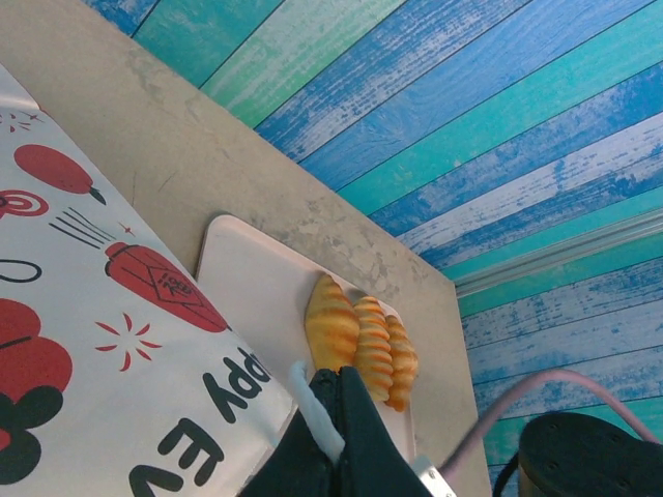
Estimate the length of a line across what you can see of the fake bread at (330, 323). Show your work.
Real size ≈ 6.8 cm
Edge pixels: (305, 323), (358, 323)
Size in the image = 358 − 305 = 53 px
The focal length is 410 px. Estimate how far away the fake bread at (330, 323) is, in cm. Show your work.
Distance from the camera = focal length × real size / size in the image = 410 × 6.8 / 53 = 52.6 cm
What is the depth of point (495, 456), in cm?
80.2
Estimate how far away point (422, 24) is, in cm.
48.5
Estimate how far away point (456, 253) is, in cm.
90.3
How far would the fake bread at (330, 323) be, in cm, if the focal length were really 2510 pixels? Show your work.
Distance from the camera = focal length × real size / size in the image = 2510 × 6.8 / 53 = 322.0 cm
